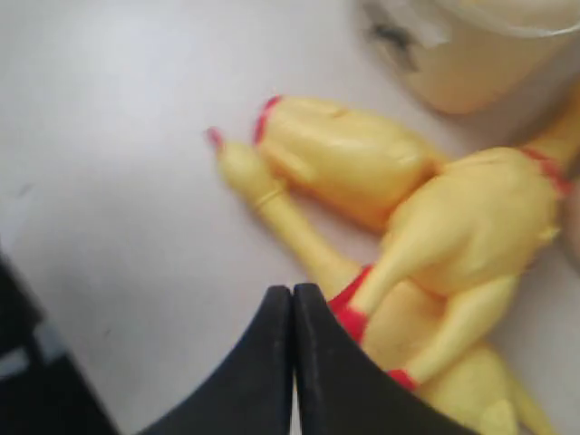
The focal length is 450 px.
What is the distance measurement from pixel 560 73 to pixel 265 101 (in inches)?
10.22

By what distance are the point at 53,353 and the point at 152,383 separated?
0.082m

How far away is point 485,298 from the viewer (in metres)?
0.270

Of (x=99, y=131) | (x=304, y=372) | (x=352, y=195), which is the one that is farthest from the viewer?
(x=99, y=131)

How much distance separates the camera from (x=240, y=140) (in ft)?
1.276

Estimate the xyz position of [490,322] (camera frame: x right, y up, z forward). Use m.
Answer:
(0.122, -0.074, 0.272)

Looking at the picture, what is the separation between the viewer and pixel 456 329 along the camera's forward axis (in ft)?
0.869

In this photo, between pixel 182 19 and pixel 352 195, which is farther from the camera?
pixel 182 19

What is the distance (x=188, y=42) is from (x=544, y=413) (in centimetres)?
42.2

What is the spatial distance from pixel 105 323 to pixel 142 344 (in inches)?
1.36

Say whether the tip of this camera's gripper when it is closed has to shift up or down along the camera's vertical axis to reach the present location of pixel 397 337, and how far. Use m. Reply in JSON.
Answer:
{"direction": "down", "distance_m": 0.055}

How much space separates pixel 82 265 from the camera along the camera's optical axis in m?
0.367

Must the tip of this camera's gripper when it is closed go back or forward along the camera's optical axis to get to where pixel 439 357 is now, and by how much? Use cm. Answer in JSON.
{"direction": "forward", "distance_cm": 14.0}

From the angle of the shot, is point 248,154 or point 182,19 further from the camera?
point 182,19

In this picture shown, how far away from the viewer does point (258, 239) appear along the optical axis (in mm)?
367

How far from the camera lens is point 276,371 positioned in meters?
0.077

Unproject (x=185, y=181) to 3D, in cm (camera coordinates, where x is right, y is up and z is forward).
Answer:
(-8.8, 1.5, 38.1)

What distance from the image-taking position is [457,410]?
0.269m

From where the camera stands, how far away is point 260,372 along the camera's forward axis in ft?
0.254

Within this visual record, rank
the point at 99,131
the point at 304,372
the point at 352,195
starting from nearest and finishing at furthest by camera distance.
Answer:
the point at 304,372 < the point at 352,195 < the point at 99,131

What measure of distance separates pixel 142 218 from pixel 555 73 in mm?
378

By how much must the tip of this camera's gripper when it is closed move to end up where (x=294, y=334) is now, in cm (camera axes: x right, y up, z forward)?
(0.0, 0.4, -2.2)

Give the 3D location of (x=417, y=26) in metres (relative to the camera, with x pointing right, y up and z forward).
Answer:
(0.086, 0.116, 0.303)

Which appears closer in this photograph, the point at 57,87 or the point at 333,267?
the point at 333,267

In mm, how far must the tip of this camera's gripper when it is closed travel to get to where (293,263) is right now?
243

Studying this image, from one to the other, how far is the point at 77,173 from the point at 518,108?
384mm

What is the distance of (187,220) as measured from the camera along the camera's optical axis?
0.373m
